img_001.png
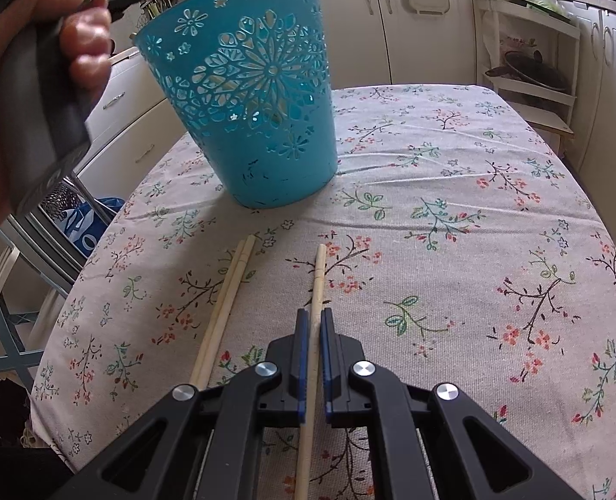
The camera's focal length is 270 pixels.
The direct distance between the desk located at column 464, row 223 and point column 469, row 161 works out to 7.7 cm.
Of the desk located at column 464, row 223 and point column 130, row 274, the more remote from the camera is point column 130, row 274.
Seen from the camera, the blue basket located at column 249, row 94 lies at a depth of 12.9 cm.
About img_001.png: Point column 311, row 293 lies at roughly 14.4 cm from the camera.
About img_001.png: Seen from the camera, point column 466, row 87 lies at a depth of 27.4 cm.
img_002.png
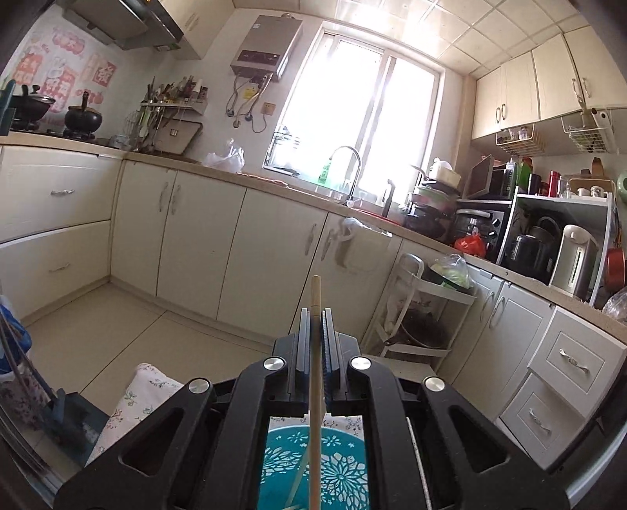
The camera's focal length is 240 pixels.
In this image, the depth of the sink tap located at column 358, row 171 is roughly 142.3 cm.
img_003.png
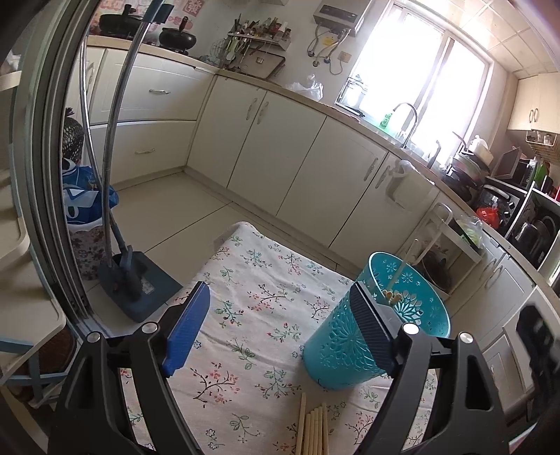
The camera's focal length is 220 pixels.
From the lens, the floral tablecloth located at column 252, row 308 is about 28.8 cm away.
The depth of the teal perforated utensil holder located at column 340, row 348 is 19.9 cm.
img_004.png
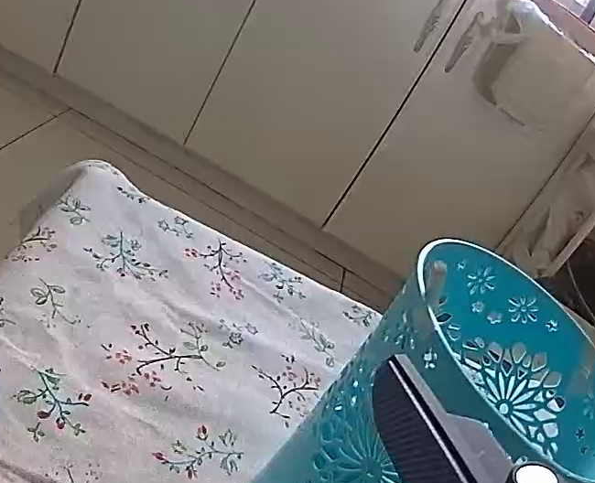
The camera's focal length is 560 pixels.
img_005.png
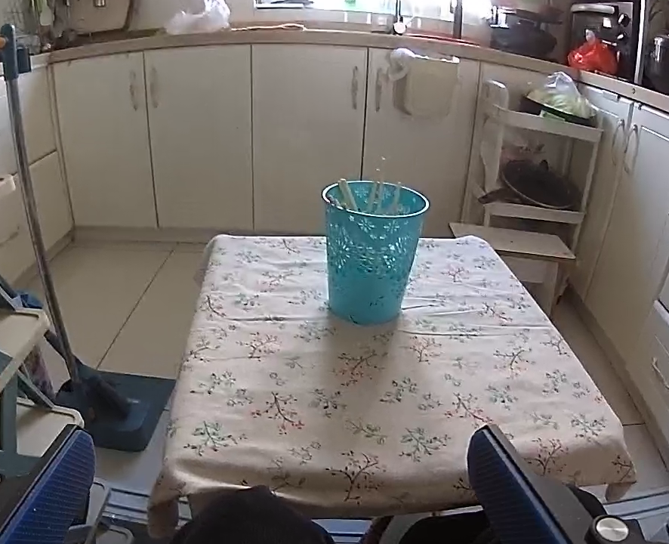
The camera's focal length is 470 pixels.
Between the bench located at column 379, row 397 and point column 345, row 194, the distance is 27.5 cm.
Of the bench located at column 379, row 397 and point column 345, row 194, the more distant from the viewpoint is point column 345, row 194.
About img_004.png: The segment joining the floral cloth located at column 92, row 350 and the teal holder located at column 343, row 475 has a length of 15.7 cm.
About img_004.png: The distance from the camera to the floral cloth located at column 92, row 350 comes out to 29.3 cm.
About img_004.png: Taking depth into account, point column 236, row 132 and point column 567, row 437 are 110.0 cm apart.
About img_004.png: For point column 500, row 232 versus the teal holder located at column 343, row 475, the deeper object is point column 500, row 232.
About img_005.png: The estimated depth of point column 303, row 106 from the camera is 146.7 cm.
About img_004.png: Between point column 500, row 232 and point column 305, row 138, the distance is 49.8 cm.
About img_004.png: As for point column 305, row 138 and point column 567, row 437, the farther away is point column 305, row 138.
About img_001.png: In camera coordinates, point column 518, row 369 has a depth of 8.4 cm.
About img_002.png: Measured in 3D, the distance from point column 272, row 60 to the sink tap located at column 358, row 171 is 96.9 cm.
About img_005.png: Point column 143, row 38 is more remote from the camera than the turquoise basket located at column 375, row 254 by 77.2 cm.
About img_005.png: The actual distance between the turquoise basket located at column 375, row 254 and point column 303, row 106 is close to 105.8 cm.
